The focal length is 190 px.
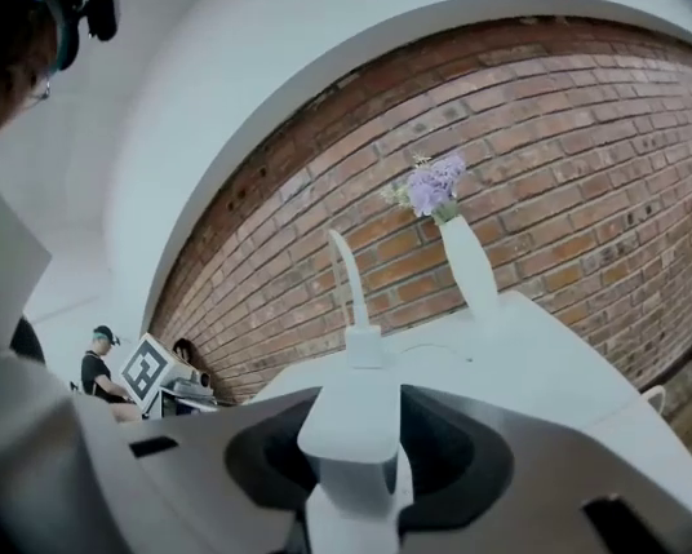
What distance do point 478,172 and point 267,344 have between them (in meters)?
0.890

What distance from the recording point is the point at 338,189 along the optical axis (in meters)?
0.503

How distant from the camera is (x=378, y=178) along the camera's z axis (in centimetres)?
45.7

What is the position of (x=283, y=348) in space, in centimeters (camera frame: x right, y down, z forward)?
(-24.5, 27.0, 71.7)

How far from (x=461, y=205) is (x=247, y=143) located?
61.2 cm

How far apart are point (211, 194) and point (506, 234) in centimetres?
91.4

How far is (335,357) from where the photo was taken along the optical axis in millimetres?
586

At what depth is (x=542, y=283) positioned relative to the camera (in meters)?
0.339

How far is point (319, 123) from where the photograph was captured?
1.589 feet

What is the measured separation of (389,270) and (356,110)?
1.442 ft

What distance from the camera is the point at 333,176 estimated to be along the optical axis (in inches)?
19.73

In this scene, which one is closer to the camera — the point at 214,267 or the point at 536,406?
the point at 536,406

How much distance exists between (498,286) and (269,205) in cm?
69.7

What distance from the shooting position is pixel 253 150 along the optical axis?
58.8cm

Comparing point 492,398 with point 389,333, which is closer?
point 492,398

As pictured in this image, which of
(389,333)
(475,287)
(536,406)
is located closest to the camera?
(536,406)

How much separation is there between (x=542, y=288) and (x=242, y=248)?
37.06 inches

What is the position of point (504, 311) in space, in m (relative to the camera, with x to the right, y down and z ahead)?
(0.318, 0.067, 0.317)

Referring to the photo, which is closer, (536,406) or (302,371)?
(536,406)

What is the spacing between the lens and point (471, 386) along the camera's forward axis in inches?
8.27

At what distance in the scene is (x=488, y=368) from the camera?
0.722 feet

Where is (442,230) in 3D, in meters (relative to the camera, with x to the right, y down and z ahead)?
(0.182, -0.092, 0.344)

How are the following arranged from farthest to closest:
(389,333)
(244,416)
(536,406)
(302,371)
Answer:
(302,371)
(389,333)
(536,406)
(244,416)
